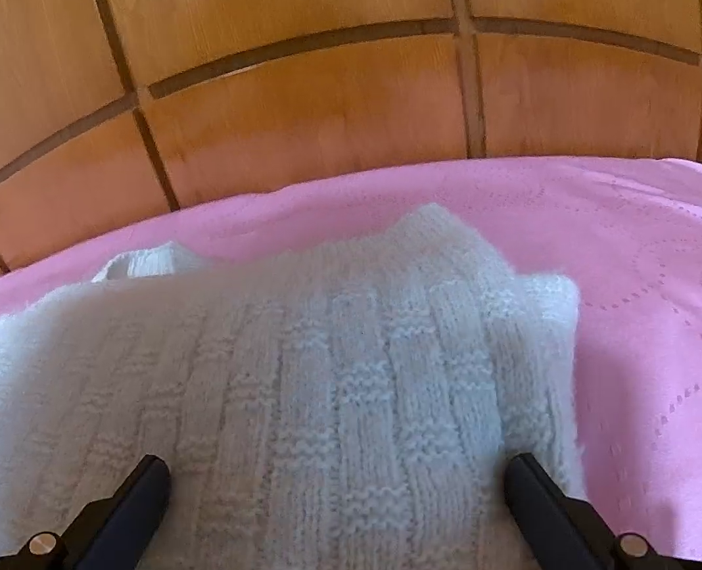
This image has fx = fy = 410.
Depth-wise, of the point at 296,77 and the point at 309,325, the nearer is the point at 309,325.
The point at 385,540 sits 8.3 centimeters from the camera.
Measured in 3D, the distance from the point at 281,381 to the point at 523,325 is 7.6 centimeters.
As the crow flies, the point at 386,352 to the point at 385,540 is 5.5 centimeters.
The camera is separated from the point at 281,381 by 11.9 centimeters.
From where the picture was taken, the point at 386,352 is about 12.0 centimeters away.
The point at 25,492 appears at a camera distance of 9.9 centimeters.
